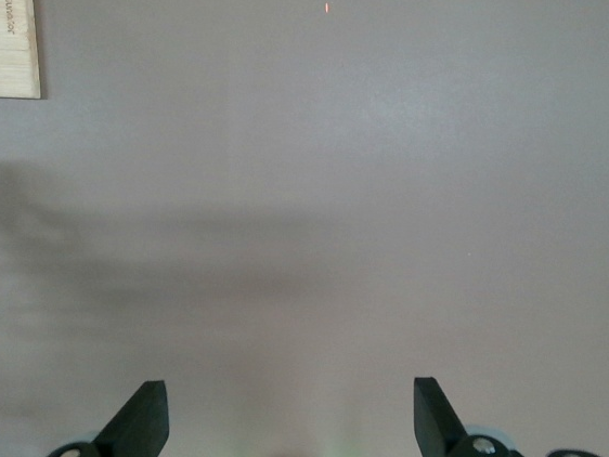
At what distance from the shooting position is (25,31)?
609mm

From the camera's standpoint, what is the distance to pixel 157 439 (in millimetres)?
140

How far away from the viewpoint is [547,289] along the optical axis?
0.63 metres

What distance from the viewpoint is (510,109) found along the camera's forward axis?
23.09 inches

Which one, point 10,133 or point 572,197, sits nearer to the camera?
point 572,197

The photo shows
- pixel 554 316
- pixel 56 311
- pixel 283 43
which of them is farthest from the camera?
pixel 56 311

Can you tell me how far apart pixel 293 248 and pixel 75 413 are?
47.3 centimetres

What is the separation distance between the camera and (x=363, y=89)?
596 millimetres

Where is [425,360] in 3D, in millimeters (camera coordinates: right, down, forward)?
(193, 210, 658)

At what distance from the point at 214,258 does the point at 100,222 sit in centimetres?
18.4

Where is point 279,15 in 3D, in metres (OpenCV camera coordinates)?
(-0.035, -0.298, 0.588)

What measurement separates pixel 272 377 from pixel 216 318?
0.13 m

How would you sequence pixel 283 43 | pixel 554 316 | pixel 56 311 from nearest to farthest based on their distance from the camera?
pixel 283 43, pixel 554 316, pixel 56 311

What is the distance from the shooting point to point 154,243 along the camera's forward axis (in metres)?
0.66

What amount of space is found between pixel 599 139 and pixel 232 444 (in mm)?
747

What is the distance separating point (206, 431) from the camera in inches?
27.76

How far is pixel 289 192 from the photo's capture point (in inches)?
24.75

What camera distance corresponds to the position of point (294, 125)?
611mm

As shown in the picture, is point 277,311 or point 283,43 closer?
point 283,43

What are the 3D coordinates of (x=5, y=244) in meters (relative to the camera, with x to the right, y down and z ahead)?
(-0.470, 0.025, 0.671)

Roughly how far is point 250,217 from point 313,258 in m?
0.11

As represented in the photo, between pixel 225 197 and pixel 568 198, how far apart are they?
508mm

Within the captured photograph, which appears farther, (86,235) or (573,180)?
(86,235)
